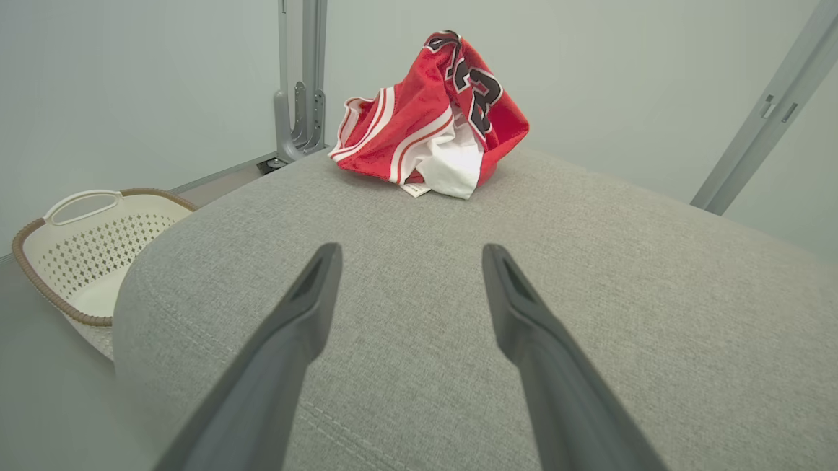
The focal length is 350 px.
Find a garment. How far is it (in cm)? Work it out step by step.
Location: (431, 133)
Edge pixels: (374, 175), (497, 79)
Apparent size = sqrt((497 - 374)**2 + (175 - 79)**2) = 156 px
Physical size ~ 15.0 cm
Depth = focal length * physical size / apparent size = 350 * 15.0 / 156 = 33.7 cm
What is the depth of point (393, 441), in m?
0.17
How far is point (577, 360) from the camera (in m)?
0.07
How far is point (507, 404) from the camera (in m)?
0.19
